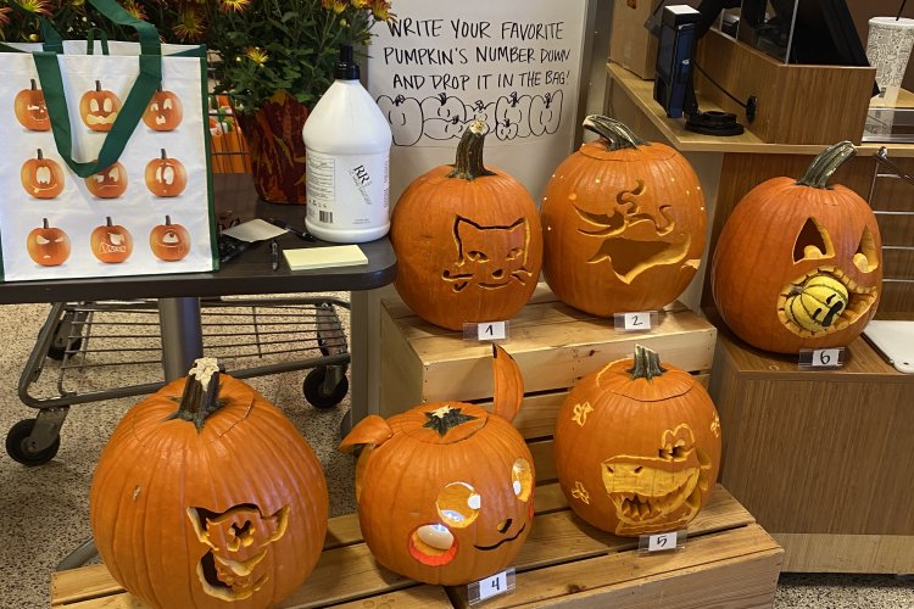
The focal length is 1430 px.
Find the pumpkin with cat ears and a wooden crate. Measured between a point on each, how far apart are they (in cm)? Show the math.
Pumpkin with cat ears: pixel (466, 240), depth ≈ 222.9 cm
Wooden crate: pixel (535, 352), depth ≈ 229.4 cm
Difference in the image plane ≈ 20.9 cm
Depth difference = 229.4 - 222.9 = 6.5 cm
Total distance = √(difference in the image plane² + depth difference²) = √(20.9² + 6.5²) = 21.9 cm
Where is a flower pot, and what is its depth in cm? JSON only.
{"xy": [277, 149], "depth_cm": 227.2}
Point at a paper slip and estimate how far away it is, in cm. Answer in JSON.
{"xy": [324, 257], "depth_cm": 208.5}
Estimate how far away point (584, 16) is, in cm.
254.3
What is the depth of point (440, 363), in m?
2.239
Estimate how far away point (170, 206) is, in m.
2.012
